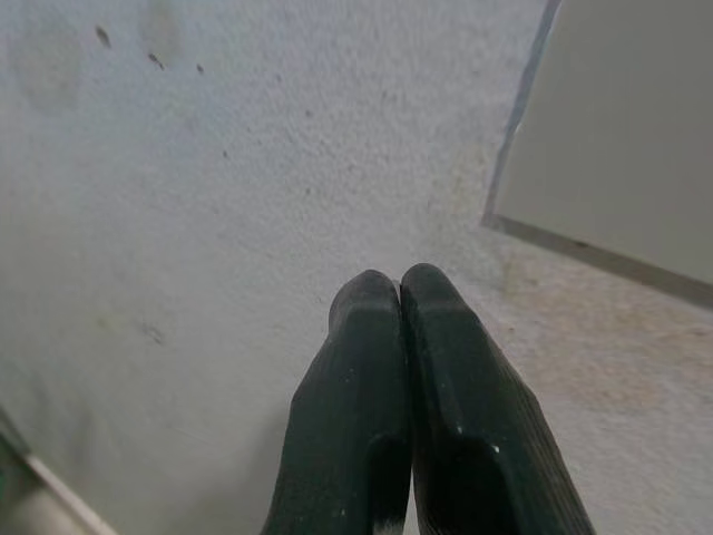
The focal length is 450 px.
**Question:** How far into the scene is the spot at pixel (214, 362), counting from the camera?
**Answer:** The spot at pixel (214, 362) sits about 25 centimetres away.

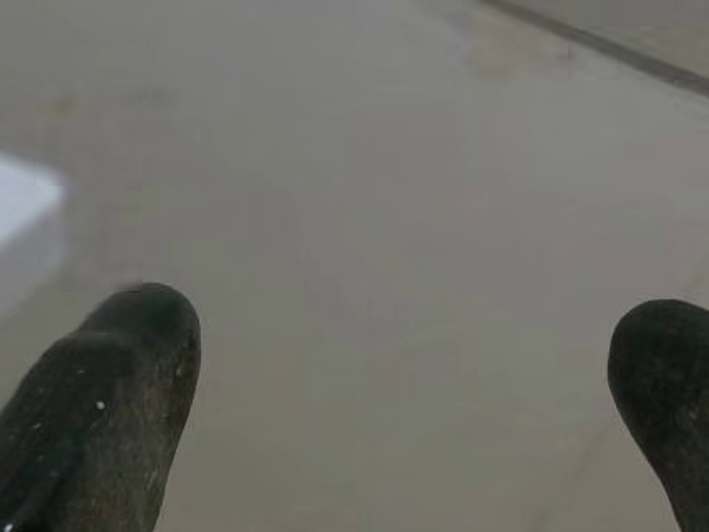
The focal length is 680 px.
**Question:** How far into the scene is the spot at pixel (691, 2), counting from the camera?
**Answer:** The spot at pixel (691, 2) sits about 48 centimetres away.

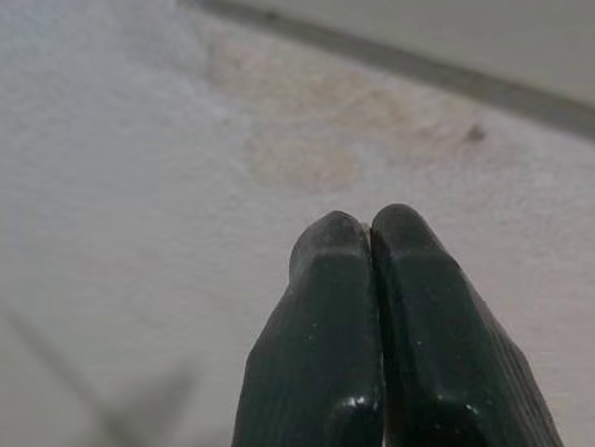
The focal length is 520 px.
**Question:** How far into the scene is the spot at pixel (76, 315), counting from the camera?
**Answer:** The spot at pixel (76, 315) sits about 22 centimetres away.

